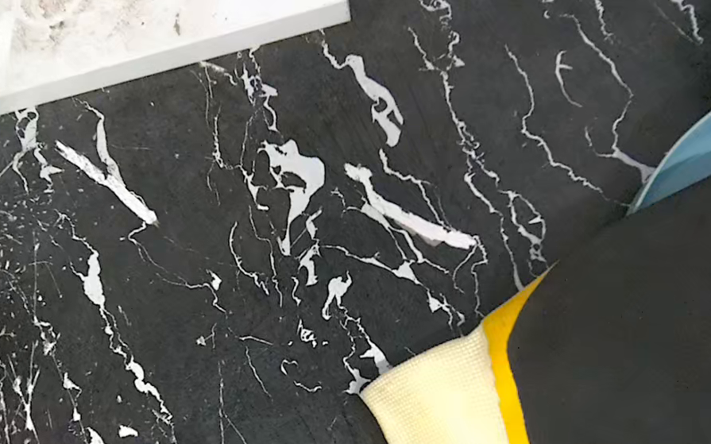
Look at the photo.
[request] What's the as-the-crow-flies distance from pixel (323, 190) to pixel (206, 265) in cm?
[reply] 7.2
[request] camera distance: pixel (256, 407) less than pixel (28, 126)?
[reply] Yes.
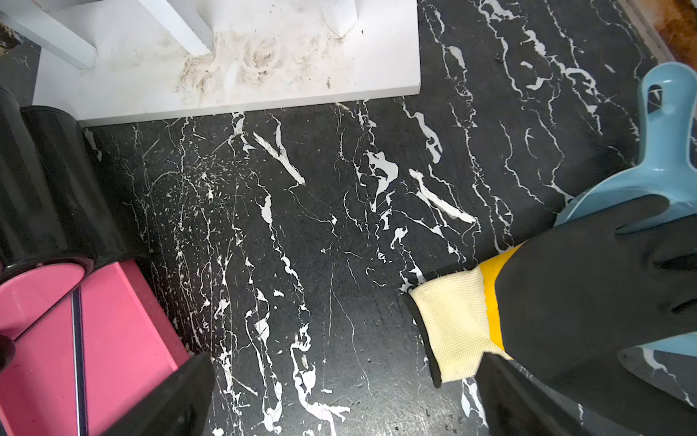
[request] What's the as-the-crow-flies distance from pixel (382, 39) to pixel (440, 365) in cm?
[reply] 28.6
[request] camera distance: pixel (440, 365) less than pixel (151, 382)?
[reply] Yes.
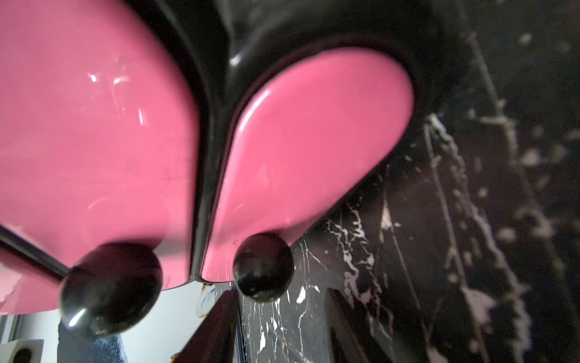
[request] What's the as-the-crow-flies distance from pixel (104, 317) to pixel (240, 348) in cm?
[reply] 23.0
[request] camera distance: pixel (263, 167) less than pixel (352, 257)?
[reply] Yes.
